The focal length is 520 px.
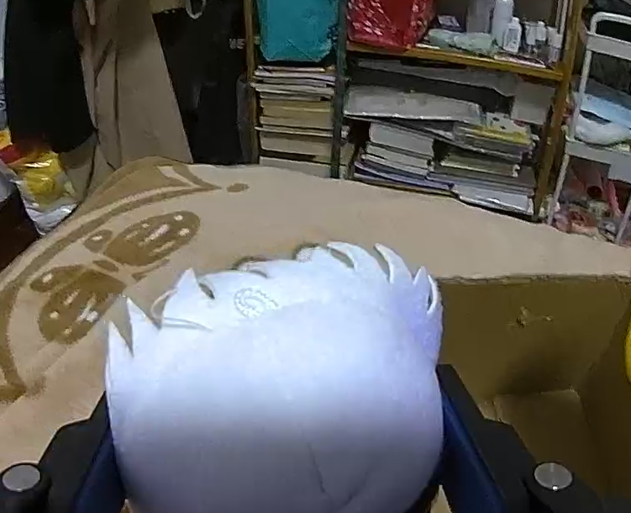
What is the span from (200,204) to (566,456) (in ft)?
1.339

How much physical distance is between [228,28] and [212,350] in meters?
1.161

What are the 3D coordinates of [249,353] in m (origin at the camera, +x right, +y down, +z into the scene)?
(-0.010, 0.015, 0.079)

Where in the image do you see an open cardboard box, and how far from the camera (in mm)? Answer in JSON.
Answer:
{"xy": [538, 356], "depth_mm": 291}

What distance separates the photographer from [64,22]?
84.4cm

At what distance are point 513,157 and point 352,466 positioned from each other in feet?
3.577

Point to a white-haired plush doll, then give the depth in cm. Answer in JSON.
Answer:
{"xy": [277, 415], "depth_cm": 7.6}

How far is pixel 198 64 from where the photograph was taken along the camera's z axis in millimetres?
1108

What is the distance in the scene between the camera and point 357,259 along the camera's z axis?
10.1 centimetres

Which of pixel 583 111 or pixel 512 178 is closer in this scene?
pixel 583 111

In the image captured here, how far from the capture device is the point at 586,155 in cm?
95.8

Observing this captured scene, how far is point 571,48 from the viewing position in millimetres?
875

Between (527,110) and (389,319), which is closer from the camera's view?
(389,319)

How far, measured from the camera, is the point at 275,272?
94mm

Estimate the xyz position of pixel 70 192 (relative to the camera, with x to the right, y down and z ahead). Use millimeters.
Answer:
(-555, -144, 1079)

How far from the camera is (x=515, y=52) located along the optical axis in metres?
0.976

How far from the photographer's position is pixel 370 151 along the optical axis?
3.735 ft

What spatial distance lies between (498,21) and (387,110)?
316 mm

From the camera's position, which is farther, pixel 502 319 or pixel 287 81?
pixel 287 81

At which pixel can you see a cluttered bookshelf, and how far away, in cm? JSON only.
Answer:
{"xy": [420, 45], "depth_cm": 97.7}
